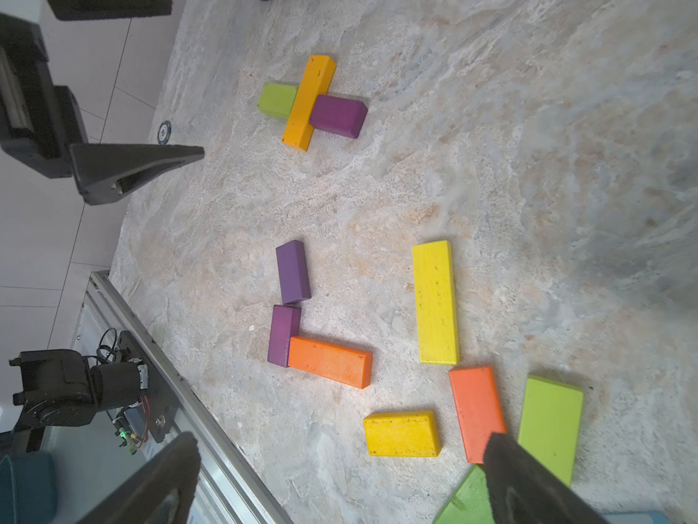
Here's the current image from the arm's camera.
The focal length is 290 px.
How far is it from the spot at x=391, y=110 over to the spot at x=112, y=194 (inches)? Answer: Roughly 10 inches
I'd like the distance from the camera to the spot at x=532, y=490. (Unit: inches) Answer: Roughly 3 inches
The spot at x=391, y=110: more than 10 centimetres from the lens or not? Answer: Yes
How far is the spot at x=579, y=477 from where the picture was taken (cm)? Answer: Roughly 19 centimetres
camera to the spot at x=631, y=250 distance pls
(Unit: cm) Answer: Roughly 19 centimetres
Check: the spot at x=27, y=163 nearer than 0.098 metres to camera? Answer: No
